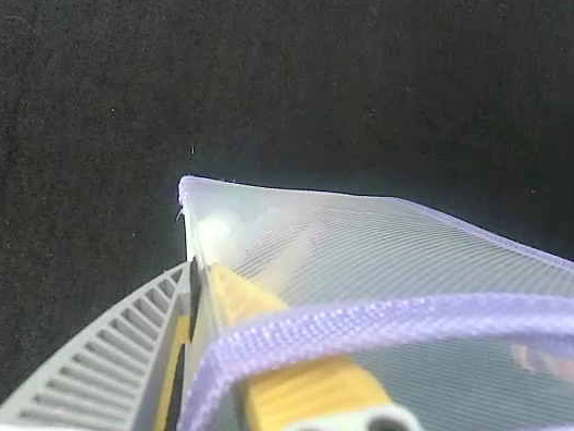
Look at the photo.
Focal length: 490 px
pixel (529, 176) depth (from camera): 11.5 inches.
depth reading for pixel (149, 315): 4.0 inches.
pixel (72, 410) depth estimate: 3.1 inches.
